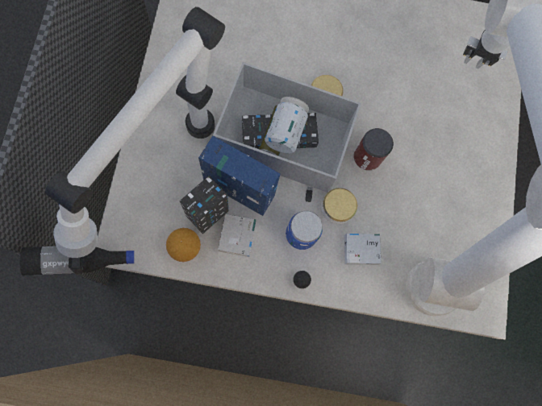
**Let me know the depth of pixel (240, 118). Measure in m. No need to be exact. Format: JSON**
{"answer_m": 1.4}

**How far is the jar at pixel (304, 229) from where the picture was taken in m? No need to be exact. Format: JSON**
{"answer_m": 1.2}

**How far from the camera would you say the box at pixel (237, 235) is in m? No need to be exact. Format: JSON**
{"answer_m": 1.3}

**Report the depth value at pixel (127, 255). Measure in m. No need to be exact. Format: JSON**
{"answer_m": 1.2}

